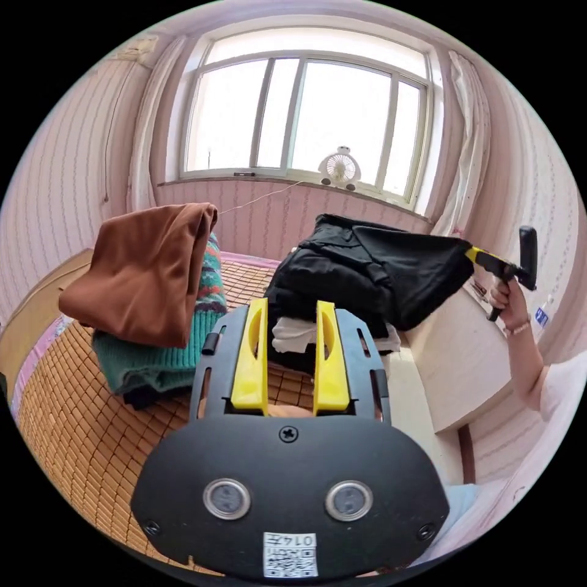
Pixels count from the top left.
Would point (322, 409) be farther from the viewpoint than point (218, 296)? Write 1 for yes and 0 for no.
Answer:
0
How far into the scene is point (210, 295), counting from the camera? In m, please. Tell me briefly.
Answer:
0.271 m, roughly.
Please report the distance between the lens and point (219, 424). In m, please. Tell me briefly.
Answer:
I'd estimate 0.046 m.
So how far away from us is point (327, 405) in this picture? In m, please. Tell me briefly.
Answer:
The camera is 0.060 m from point (327, 405).
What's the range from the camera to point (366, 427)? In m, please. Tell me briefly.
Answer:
Approximately 0.046 m.
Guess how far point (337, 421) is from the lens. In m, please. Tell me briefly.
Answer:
The camera is 0.049 m from point (337, 421).
